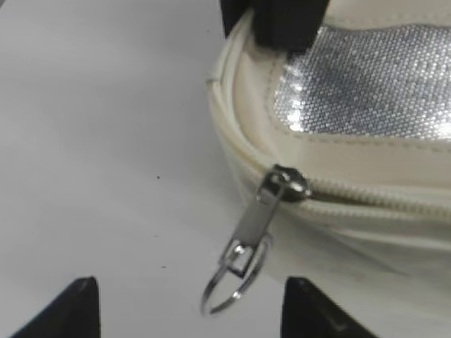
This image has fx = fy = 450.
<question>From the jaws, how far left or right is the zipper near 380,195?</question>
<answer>Probably 43 millimetres to the right.</answer>
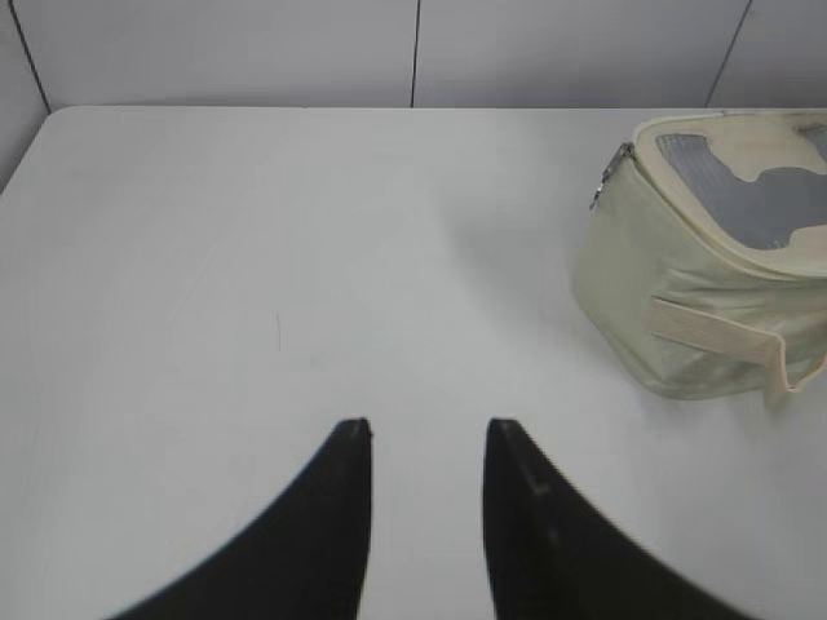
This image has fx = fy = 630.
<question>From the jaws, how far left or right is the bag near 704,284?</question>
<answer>Probably 163 millimetres to the right.</answer>
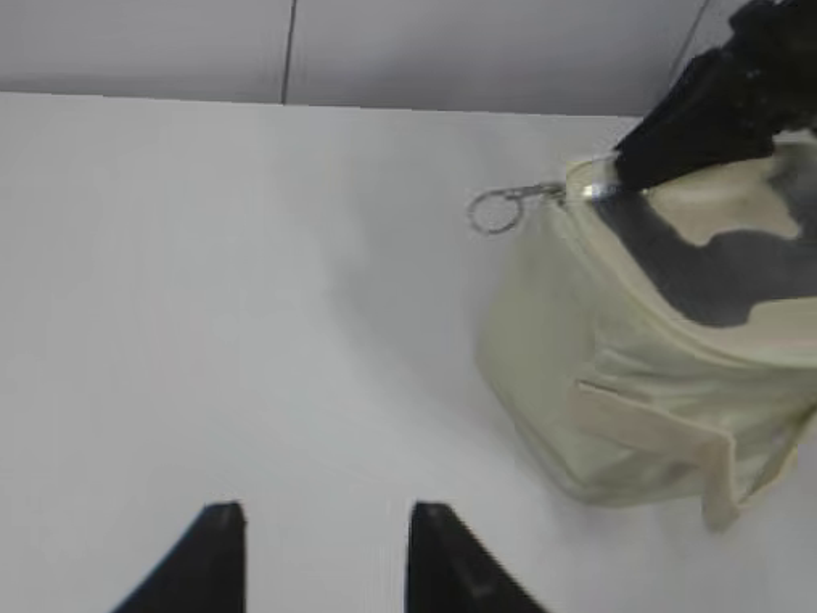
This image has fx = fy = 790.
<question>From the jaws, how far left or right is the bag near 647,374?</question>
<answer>Probably 151 millimetres to the right.</answer>
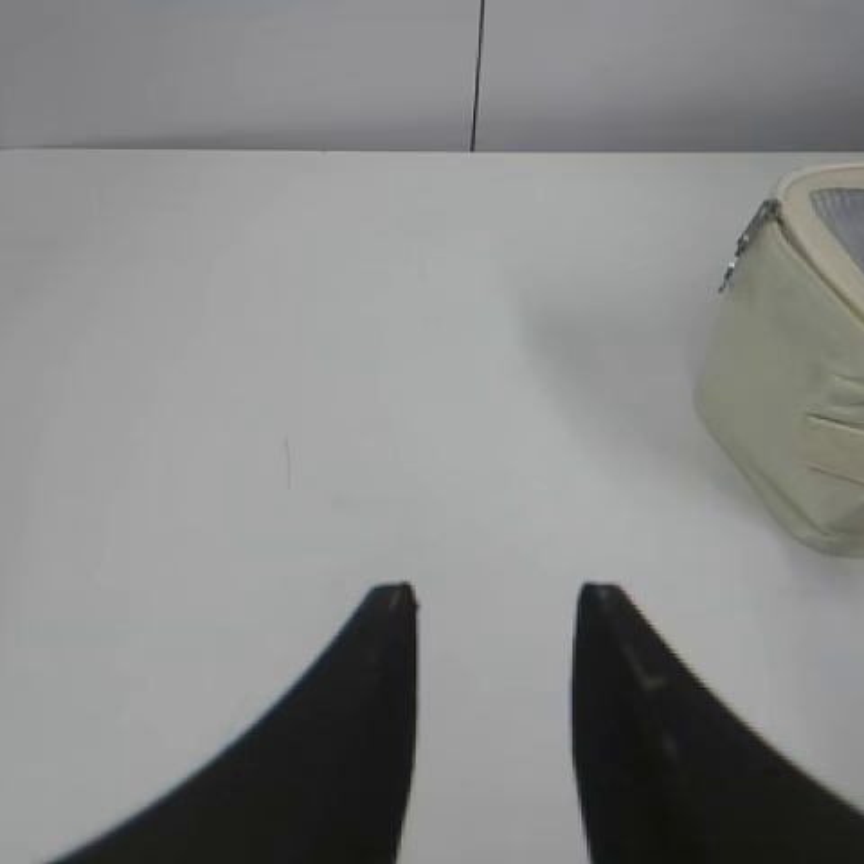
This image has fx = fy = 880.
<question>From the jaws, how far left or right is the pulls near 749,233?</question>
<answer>Probably 128 millimetres to the right.</answer>
